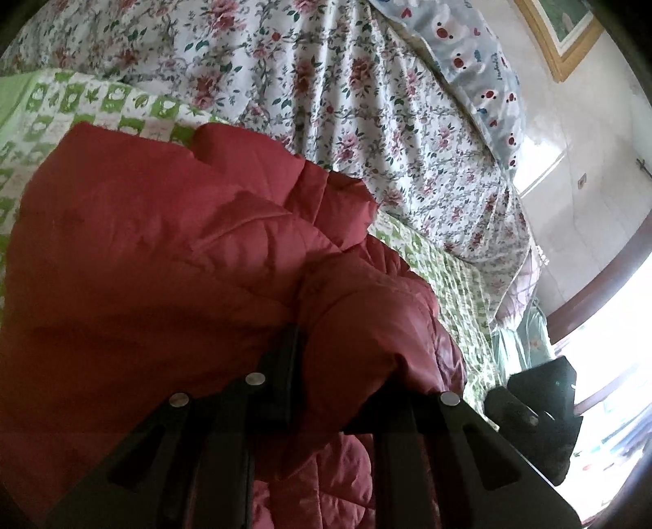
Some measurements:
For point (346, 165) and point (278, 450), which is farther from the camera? point (346, 165)
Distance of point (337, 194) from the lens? 31.5 centimetres
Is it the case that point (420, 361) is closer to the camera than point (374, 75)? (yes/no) yes
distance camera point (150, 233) 12.6 centimetres
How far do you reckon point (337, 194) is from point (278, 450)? 29.1 centimetres
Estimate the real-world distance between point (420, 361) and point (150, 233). 15.2 centimetres
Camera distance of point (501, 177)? 53.0 centimetres
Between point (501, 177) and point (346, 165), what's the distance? 49.6 centimetres
